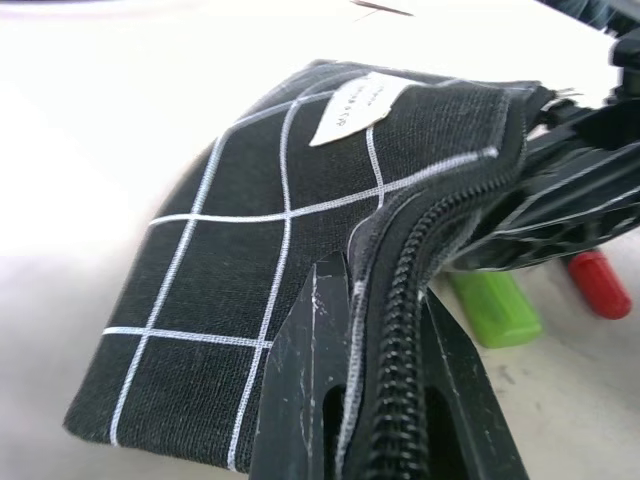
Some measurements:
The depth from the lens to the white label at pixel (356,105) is 12.3 cm.
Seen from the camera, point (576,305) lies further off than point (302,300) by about 12.0 cm.
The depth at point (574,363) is 17.2 cm.
